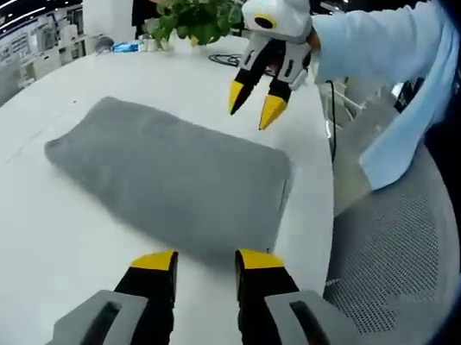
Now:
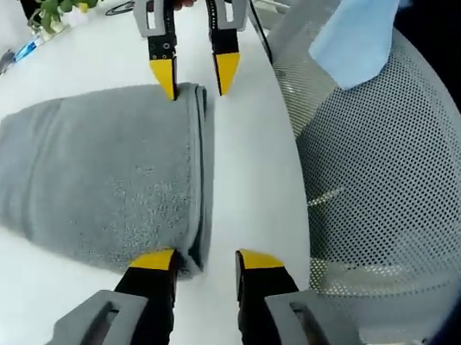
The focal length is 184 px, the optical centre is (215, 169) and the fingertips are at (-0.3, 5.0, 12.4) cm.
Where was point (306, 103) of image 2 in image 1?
[346, 196]
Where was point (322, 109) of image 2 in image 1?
[356, 202]
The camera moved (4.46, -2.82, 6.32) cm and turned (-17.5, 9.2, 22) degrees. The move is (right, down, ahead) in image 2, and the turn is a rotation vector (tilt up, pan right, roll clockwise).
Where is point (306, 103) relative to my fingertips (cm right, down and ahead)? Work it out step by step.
Same point in image 1: (346, 196)
Lens distortion: too large to triangulate
Estimated depth ≈ 18.6 cm
Right of the camera ≈ 10.7 cm
Down from the camera ≈ -7.7 cm
From the fingertips = (right, down, depth) − fingertips = (10.7, -7.7, 18.6) − (-0.3, 5.0, 12.4) = (11.0, -12.7, 6.2) cm
Would closing now pinch that exact spot? no
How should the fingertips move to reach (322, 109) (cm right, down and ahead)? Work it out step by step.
Same point in image 1: (356, 202)
Lens distortion: too large to triangulate
Estimated depth ≈ 17.1 cm
Right of the camera ≈ 11.9 cm
Down from the camera ≈ -6.7 cm
From the fingertips = (right, down, depth) − fingertips = (11.9, -6.7, 17.1) − (-0.3, 5.0, 12.4) = (12.2, -11.7, 4.7) cm
Would closing now pinch that exact spot? no
